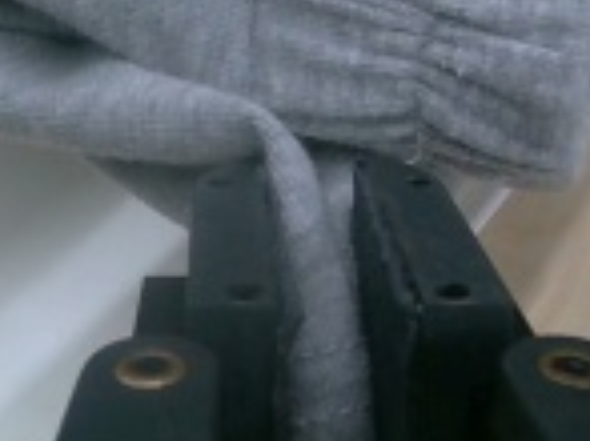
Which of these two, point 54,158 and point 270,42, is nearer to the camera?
point 270,42

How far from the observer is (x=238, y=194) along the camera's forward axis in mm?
105

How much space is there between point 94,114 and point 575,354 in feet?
0.239

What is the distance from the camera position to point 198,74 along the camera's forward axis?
0.124 metres

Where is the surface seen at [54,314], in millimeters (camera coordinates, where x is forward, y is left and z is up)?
(255, 72, -28)

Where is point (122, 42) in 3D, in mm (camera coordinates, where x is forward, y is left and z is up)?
(121, 25, 25)

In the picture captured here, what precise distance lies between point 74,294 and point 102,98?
0.149 m

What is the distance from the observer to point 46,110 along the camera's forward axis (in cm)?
12.2

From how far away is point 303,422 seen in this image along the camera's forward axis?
0.307 feet

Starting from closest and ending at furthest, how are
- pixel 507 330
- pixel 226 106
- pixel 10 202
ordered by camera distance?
pixel 507 330 < pixel 226 106 < pixel 10 202

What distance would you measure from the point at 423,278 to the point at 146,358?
2.8 cm

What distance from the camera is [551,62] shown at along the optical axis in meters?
0.118

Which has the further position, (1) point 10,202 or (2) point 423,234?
(1) point 10,202

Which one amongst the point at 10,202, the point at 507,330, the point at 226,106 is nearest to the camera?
the point at 507,330

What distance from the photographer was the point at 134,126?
120 millimetres

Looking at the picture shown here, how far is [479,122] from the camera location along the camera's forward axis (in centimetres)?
12.6

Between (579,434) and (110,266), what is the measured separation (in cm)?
21.4

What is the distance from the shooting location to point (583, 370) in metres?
0.075

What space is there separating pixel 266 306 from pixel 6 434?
0.593ft

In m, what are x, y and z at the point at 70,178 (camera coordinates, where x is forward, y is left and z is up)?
(0.276, 0.073, 0.014)

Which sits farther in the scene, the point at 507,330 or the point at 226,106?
the point at 226,106

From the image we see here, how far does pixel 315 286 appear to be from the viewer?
0.332 feet

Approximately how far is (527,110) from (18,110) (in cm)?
7.2
